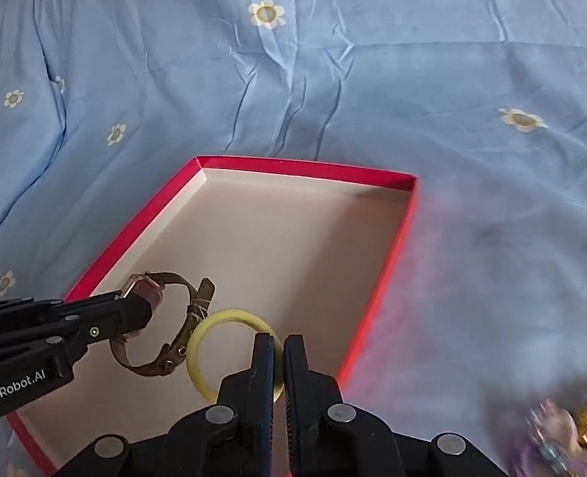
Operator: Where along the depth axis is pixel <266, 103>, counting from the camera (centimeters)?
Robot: approx. 42.9 centimeters
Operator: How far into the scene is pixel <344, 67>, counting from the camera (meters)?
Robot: approx. 0.392 meters
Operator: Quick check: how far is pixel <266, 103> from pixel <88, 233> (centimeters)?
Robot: approx. 27.1 centimeters
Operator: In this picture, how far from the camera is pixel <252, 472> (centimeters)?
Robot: approx. 6.2 centimeters
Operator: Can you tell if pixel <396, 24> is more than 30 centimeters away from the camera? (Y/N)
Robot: Y
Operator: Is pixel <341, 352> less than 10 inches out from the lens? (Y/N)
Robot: Y
